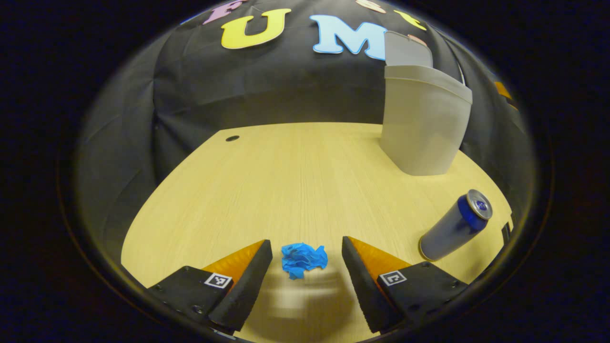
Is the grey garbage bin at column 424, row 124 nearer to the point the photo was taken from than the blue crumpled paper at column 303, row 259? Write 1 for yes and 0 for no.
0
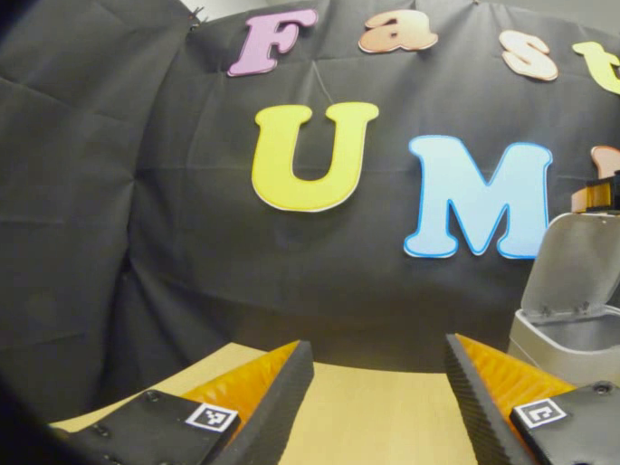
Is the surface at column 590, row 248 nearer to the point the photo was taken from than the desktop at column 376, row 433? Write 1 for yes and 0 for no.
1
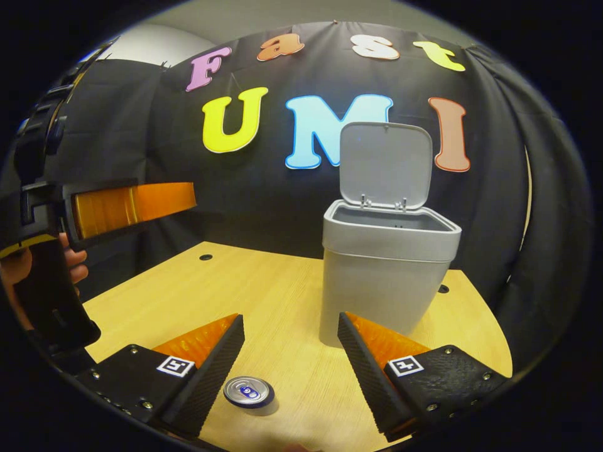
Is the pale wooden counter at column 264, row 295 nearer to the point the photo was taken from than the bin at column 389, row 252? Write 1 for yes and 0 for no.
0
